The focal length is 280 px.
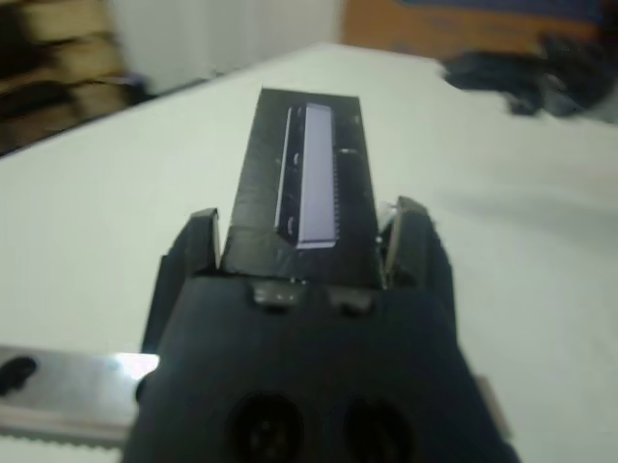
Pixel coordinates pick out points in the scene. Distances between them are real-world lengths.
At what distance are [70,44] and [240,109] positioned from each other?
2642 mm

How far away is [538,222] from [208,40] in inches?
115.65

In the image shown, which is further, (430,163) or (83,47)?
(83,47)

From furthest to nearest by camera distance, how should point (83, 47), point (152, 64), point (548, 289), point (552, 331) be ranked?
point (152, 64)
point (83, 47)
point (548, 289)
point (552, 331)

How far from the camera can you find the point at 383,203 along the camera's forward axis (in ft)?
1.078

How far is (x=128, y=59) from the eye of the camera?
253.1cm

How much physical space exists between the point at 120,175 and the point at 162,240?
16.7 cm

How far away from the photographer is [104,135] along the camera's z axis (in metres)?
0.492

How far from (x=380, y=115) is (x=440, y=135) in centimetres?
11.6

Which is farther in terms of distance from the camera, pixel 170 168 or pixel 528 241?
pixel 170 168

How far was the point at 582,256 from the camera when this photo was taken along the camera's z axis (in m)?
0.262

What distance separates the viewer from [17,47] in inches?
72.98

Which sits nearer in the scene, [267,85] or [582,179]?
[582,179]

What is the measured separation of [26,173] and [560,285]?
656 mm

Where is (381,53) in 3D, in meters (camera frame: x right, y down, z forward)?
(0.268, -0.537, 0.849)

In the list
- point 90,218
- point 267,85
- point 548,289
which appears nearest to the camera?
point 548,289

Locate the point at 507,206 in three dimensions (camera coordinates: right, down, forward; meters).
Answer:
(0.240, -0.029, 0.317)

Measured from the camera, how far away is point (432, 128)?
469mm

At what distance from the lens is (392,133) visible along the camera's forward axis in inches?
18.16

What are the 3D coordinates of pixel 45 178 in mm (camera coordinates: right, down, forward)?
(-346, -76, 397)

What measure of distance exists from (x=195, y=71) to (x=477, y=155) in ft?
9.424

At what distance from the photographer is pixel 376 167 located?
1.272 ft

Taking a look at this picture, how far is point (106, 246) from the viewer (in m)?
0.293
